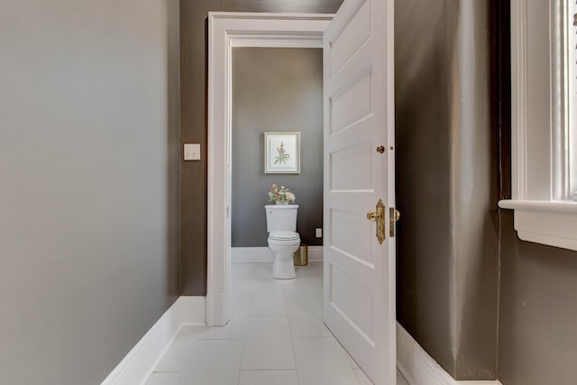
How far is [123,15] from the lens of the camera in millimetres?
1187

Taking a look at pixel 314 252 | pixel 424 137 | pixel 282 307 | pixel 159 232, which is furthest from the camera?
pixel 314 252

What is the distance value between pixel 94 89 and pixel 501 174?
5.00 feet

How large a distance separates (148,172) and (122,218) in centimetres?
34

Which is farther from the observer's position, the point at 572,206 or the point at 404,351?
the point at 404,351

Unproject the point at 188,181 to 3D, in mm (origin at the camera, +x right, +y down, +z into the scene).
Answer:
(-702, -76, 1912)

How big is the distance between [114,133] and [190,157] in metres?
0.80

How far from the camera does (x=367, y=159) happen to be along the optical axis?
4.46 feet

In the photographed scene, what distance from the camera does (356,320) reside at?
145 cm

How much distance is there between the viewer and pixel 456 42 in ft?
3.36

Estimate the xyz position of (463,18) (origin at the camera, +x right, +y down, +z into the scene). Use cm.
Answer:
(65, -65, 101)

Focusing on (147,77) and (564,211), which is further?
(147,77)

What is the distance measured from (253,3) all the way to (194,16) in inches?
17.0

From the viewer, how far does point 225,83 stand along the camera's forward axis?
1920 millimetres

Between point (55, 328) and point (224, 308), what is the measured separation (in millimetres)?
1206

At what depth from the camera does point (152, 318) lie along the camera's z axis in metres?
1.44

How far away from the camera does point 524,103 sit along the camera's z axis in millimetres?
901

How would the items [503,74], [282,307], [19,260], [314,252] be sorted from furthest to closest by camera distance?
[314,252] → [282,307] → [503,74] → [19,260]

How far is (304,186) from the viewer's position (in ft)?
12.5

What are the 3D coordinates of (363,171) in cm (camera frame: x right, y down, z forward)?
(39, -11, 139)

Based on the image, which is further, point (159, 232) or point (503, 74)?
point (159, 232)

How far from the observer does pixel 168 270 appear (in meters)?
1.67

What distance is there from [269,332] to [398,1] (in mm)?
2103
